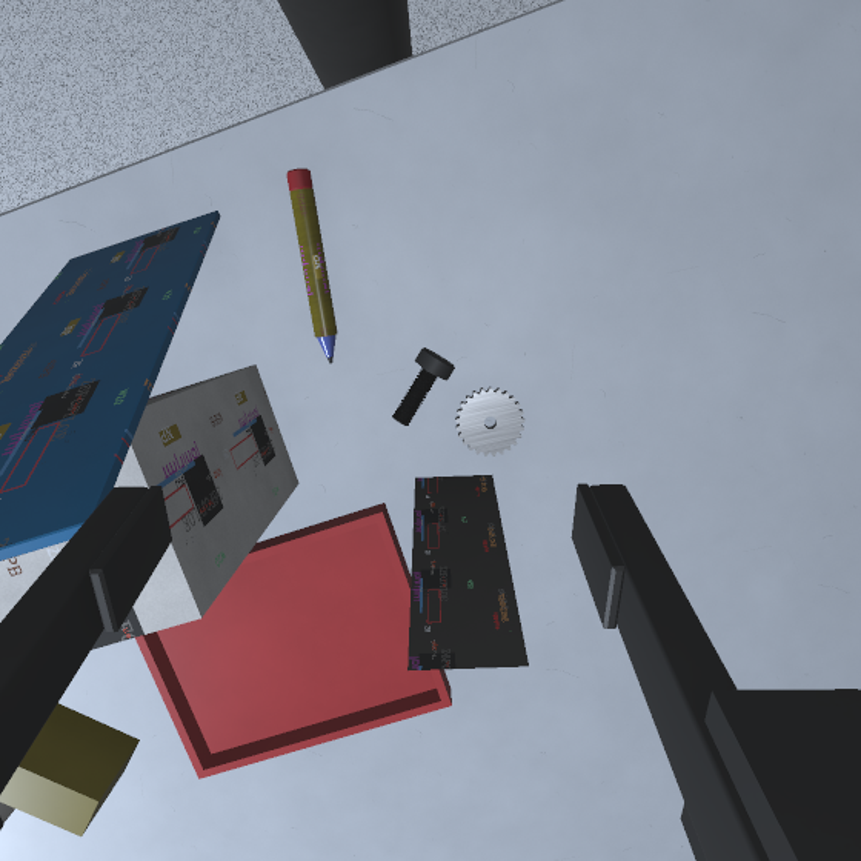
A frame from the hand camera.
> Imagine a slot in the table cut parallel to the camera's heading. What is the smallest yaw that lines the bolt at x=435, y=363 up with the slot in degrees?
Approximately 30 degrees.
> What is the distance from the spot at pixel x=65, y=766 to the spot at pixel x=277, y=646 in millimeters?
Approximately 143 millimeters.
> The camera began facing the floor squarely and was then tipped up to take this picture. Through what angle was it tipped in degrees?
Approximately 11 degrees.
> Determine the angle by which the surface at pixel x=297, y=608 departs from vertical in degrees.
Approximately 90 degrees.
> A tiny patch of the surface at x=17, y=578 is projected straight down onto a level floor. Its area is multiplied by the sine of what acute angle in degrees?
Approximately 90 degrees.
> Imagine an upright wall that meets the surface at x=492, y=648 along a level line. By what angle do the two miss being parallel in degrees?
Approximately 12 degrees.
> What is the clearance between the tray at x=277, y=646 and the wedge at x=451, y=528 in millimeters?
Approximately 14 millimeters.
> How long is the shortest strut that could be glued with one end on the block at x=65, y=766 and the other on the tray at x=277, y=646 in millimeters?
Approximately 39 millimeters.
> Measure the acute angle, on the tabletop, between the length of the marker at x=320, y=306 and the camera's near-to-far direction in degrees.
Approximately 10 degrees.
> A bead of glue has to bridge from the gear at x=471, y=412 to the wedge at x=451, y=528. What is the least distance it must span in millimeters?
Approximately 14 millimeters.
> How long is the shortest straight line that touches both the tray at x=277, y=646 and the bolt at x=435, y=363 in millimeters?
Approximately 54 millimeters.
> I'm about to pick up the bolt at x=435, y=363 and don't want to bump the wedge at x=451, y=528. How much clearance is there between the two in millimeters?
Approximately 37 millimeters.
